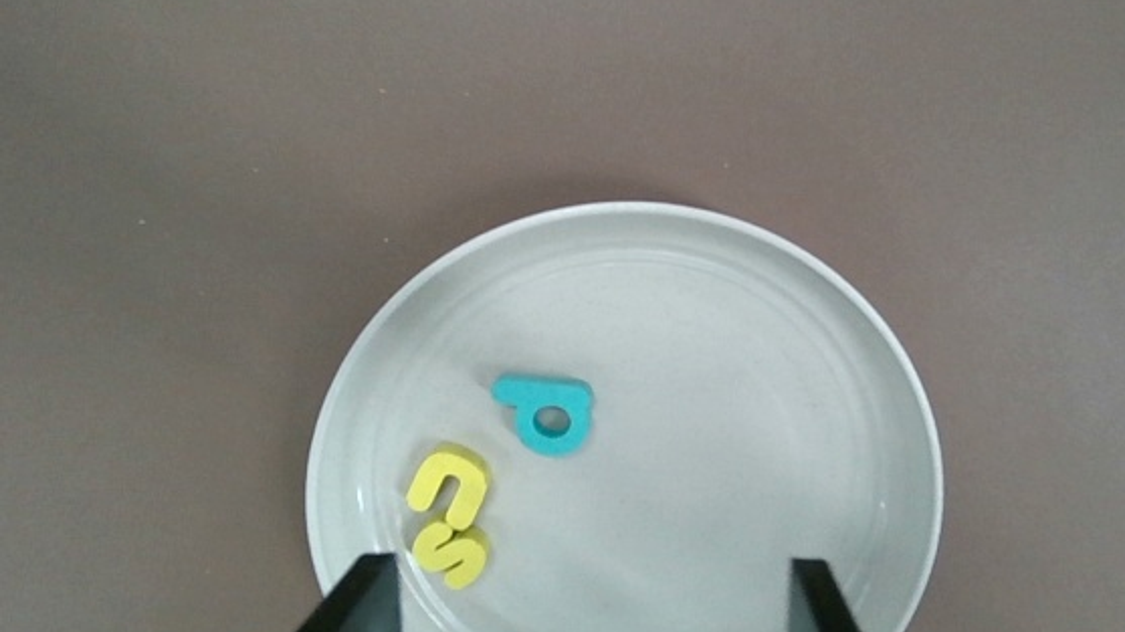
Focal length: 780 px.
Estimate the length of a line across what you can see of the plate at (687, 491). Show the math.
Physical span ≈ 19.6 cm
Endpoints: (308, 491), (940, 491)
Span in the image = 940 − 308 = 632 px
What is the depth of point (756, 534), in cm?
27.0
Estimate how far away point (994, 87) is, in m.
0.246
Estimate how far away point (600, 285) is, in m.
0.247
